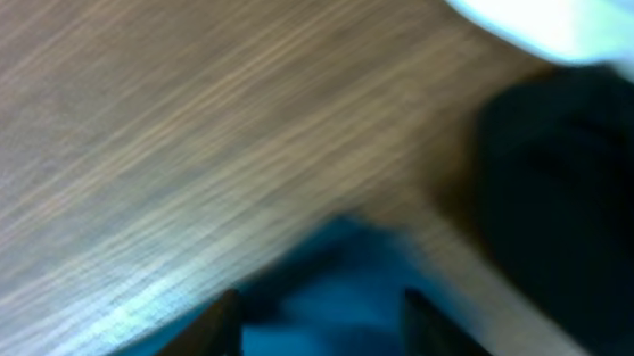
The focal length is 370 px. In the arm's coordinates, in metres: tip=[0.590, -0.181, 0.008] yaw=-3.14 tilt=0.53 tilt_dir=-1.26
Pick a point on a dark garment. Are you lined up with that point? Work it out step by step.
Dark garment: at (586, 185)
Going straight down, the gripper lands at: (337, 293)
Gap right in the picture ≈ 0.066 m
Gap up in the picture ≈ 0.031 m
Picture right, in the arm's axes = (cos(yaw), sin(yaw)) = (cos(-3.14), sin(-3.14)) = (-1.000, -0.002)
Picture up, in the arm's axes = (-sin(yaw), cos(yaw)) = (0.002, -1.000)
Move = gap right * picture right + gap up * picture up = 0.066 * (-1.000, -0.002) + 0.031 * (0.002, -1.000) = (-0.066, -0.031) m
Goal = tip + move = (0.590, -0.181) + (-0.066, -0.031) = (0.524, -0.212) m
Distance to move = sqrt((-0.066)^2 + (-0.031)^2) = 0.073 m
Lined up (within 0.02 m)? 0.073 >= 0.02, so no
